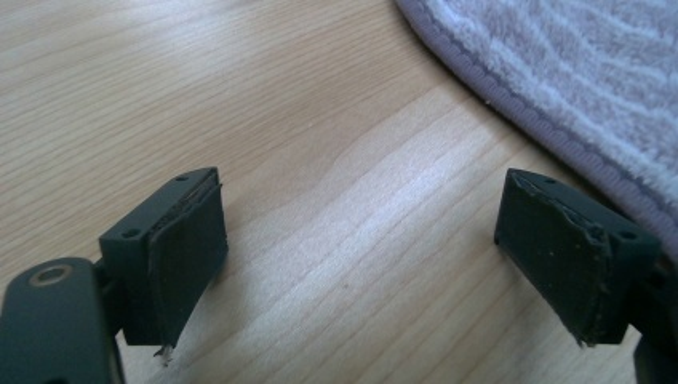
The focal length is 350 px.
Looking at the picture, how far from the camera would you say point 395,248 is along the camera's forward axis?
0.338ft

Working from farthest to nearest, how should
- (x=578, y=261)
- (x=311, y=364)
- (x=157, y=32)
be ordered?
(x=157, y=32)
(x=311, y=364)
(x=578, y=261)

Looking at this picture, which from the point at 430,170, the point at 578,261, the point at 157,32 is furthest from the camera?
the point at 157,32

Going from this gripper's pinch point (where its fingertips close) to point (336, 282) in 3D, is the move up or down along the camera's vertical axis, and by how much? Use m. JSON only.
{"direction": "down", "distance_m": 0.024}

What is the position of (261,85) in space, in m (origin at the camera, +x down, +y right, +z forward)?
(-0.039, -0.029, 0.128)

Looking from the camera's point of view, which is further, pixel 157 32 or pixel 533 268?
pixel 157 32

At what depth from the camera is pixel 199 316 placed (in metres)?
0.09

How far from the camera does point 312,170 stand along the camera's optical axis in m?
0.11

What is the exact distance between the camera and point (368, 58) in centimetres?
13.6

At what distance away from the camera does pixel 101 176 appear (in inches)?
4.33

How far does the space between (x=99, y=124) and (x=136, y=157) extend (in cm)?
2.1

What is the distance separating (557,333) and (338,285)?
0.202ft

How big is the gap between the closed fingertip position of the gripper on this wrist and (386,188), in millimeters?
6

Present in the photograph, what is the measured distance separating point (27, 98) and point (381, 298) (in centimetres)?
13.9

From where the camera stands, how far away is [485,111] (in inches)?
4.98

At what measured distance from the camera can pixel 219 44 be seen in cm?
13.6

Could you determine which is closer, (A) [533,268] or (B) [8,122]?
(A) [533,268]

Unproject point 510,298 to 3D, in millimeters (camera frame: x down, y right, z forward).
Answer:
(30, 49, 98)

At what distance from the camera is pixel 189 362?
0.09 metres

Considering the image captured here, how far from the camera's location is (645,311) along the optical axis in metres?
0.06

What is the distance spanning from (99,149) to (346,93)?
0.09 meters

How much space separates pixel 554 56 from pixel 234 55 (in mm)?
124

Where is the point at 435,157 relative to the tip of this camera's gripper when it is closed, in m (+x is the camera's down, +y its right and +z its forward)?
(-0.014, 0.023, 0.006)

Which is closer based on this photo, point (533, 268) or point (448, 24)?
point (533, 268)

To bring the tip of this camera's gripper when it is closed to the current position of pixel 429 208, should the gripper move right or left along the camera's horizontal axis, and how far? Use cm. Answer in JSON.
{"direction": "right", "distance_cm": 1.8}

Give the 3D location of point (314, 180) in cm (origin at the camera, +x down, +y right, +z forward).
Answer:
(-0.4, -0.8, 11.2)

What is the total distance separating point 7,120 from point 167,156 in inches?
2.29
